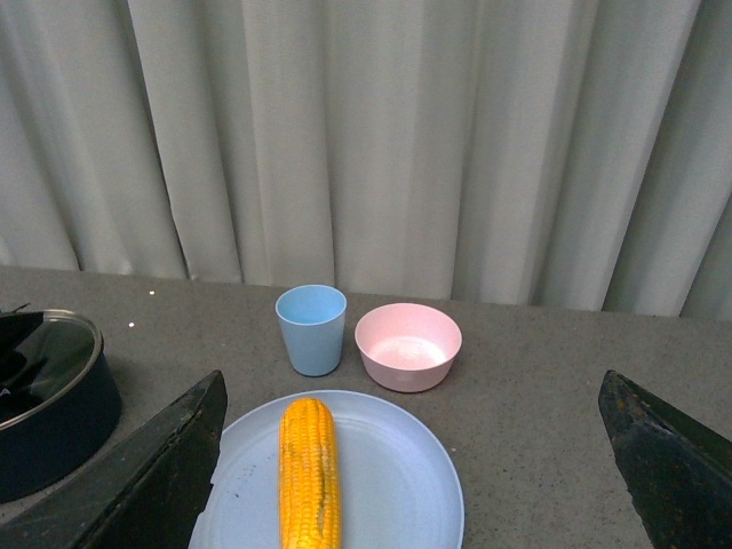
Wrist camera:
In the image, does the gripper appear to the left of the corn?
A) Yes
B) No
B)
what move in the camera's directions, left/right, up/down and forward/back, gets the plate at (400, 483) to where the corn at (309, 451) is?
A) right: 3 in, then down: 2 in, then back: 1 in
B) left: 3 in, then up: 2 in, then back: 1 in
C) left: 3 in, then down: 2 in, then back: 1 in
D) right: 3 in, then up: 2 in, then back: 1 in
B)
